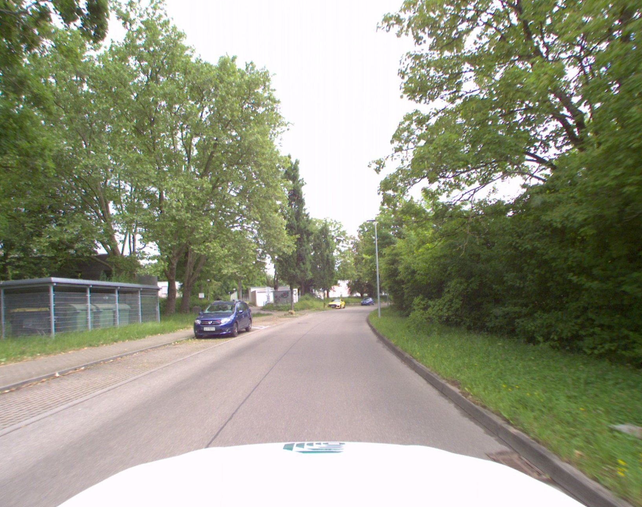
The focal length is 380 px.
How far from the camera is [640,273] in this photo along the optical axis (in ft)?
19.5

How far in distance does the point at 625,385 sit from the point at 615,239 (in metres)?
2.41

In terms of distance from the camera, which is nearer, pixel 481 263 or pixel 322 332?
pixel 481 263

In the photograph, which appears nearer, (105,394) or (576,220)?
(576,220)

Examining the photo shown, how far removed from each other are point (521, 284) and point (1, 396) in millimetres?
10757

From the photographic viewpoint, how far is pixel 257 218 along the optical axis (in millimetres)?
25327

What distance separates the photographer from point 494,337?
1059 centimetres

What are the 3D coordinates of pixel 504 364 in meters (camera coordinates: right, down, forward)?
(3.21, 1.95, 6.66)

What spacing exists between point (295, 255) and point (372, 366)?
25476mm

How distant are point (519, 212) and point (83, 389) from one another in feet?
34.0

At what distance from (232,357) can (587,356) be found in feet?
26.5

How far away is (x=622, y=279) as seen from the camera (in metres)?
6.10

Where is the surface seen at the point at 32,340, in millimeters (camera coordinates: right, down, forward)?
(-10313, 3055, 13029)

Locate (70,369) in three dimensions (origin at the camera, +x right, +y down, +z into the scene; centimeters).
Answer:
(-577, 263, 835)

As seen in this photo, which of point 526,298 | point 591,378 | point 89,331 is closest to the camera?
point 591,378

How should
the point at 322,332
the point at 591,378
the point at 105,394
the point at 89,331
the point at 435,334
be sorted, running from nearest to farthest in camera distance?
the point at 591,378, the point at 105,394, the point at 435,334, the point at 89,331, the point at 322,332

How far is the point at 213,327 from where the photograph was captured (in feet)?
48.9

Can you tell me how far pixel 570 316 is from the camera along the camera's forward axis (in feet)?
26.5

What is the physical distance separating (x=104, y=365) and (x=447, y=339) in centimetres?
885

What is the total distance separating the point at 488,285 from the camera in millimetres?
12507

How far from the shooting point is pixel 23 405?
5.47 meters

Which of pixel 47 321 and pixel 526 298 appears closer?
pixel 526 298

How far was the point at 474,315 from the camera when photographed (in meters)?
12.5
